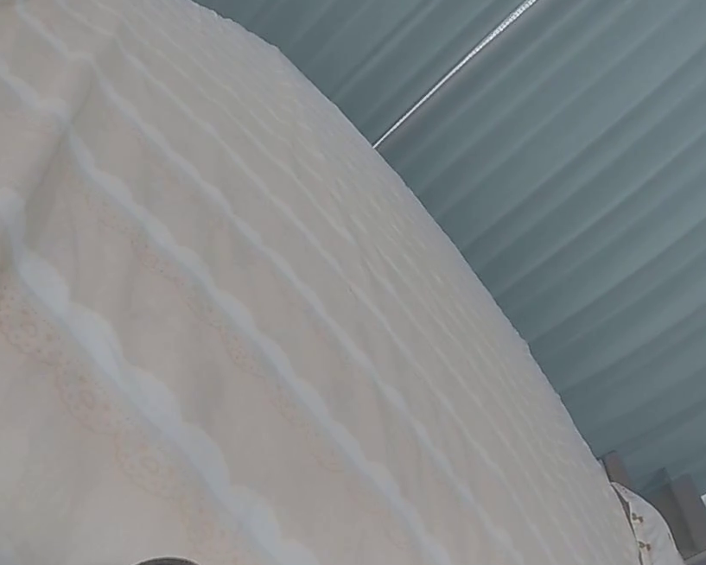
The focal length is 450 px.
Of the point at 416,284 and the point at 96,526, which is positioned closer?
the point at 96,526

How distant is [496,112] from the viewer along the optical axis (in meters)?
1.332

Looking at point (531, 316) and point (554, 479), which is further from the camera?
point (531, 316)

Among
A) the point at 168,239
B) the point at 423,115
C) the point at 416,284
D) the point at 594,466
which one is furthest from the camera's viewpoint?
the point at 423,115

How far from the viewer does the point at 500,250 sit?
1428 millimetres

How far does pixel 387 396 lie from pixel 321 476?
0.110 metres

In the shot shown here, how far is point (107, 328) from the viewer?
0.455 feet

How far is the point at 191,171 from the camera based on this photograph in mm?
270

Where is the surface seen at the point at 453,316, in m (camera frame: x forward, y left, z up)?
(0.605, -0.131, -0.042)

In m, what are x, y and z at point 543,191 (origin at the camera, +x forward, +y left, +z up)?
(1.361, -0.568, 0.274)

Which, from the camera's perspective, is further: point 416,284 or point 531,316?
point 531,316

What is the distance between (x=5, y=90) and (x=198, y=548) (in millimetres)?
231

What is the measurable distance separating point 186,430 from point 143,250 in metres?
0.086

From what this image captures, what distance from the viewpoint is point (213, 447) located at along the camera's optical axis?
0.145 meters

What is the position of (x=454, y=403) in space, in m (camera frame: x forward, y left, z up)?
(0.390, -0.090, -0.100)

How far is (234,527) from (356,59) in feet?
4.736

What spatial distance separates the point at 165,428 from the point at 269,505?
50 millimetres

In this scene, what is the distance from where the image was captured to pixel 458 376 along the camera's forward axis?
0.454 metres

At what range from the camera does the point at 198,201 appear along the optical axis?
0.250 m

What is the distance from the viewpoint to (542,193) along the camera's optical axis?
1362 millimetres

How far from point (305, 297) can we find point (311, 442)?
107mm

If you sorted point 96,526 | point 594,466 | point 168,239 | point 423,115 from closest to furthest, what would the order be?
point 96,526
point 168,239
point 594,466
point 423,115

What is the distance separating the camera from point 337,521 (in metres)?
0.174
